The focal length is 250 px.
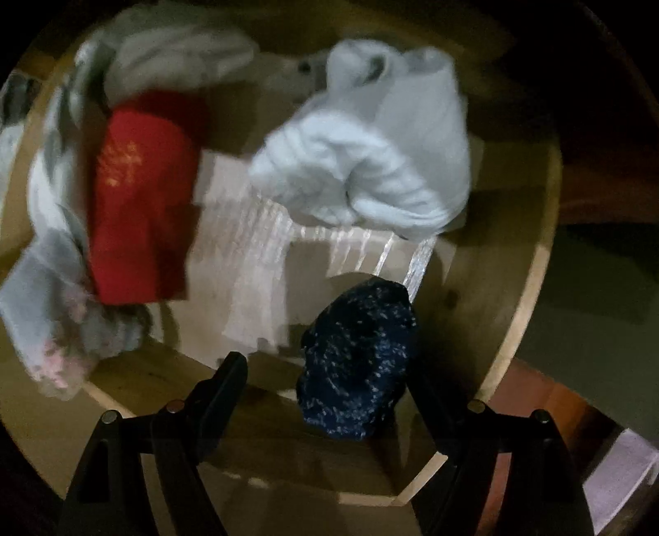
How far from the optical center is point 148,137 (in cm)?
7.9

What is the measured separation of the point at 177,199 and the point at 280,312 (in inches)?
3.26

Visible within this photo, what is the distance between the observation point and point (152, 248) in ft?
0.33

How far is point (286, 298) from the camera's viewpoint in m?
0.14

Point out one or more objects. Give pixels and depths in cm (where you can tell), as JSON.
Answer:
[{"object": "pale grey bunched garment", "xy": [371, 165]}, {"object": "red folded cloth", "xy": [140, 206], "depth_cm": 8.7}]

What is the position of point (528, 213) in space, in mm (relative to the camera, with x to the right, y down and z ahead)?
(99, -35, 90)

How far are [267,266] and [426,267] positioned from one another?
89 millimetres

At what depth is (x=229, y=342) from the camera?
0.14m

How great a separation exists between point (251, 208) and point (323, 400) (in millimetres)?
102

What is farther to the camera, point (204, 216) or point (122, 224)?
point (204, 216)

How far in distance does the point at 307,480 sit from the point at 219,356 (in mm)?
87

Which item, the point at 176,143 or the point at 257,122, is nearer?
the point at 176,143

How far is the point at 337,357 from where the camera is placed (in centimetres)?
10.0

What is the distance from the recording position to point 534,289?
83 mm

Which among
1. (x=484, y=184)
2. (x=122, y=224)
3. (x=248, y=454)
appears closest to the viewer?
(x=122, y=224)

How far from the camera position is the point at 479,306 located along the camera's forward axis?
0.11m

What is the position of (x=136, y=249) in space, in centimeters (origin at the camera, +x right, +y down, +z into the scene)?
(-8.6, -1.6, 9.1)

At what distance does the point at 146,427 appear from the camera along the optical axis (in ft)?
0.20
